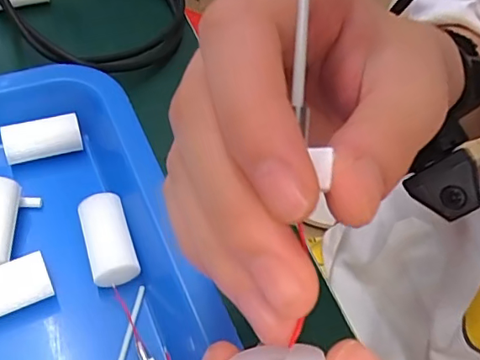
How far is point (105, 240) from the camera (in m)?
0.232
